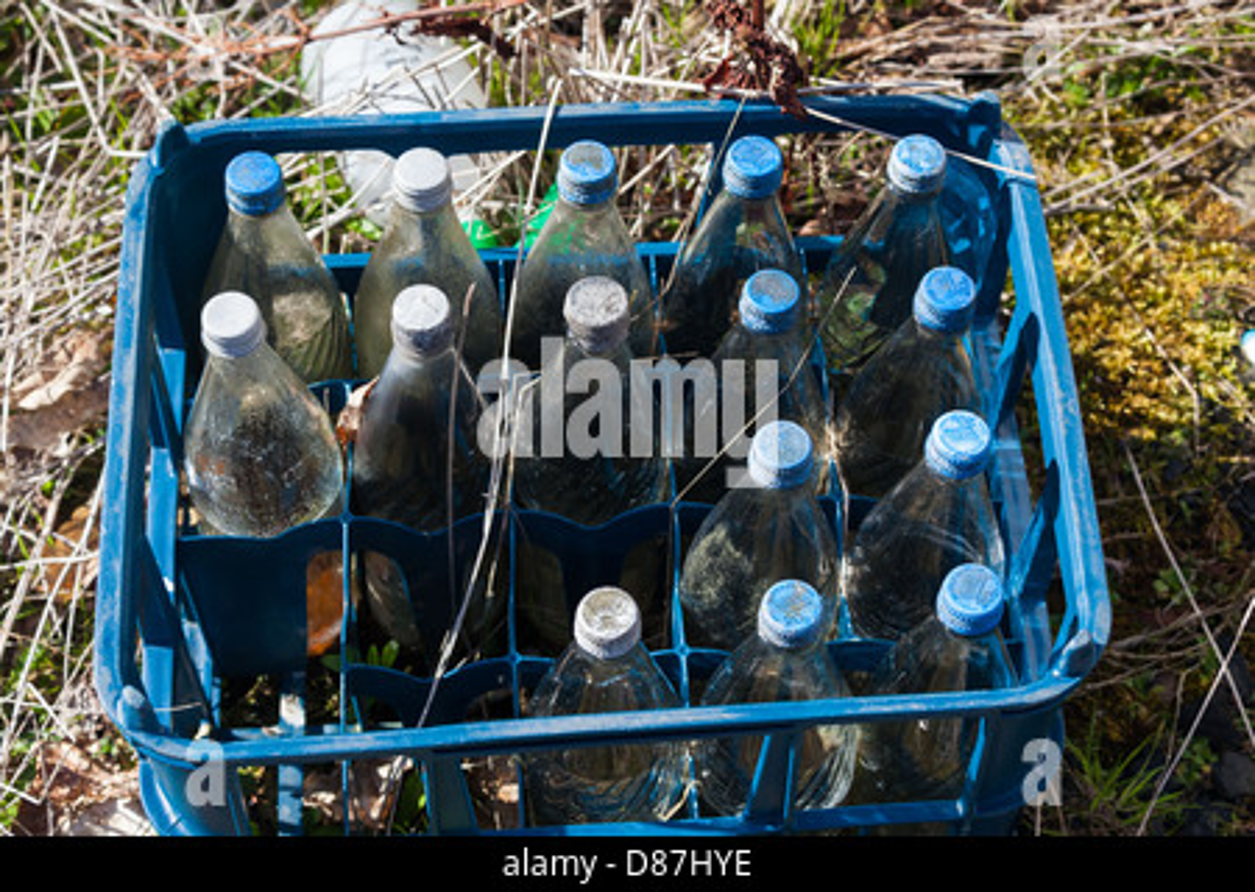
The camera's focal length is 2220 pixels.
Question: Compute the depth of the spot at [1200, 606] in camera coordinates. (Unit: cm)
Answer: 127.2

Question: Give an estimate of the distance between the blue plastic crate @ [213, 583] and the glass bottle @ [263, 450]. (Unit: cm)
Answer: 7.1

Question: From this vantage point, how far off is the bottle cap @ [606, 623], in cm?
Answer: 93.1

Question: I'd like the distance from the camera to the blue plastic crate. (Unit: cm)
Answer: 103.9

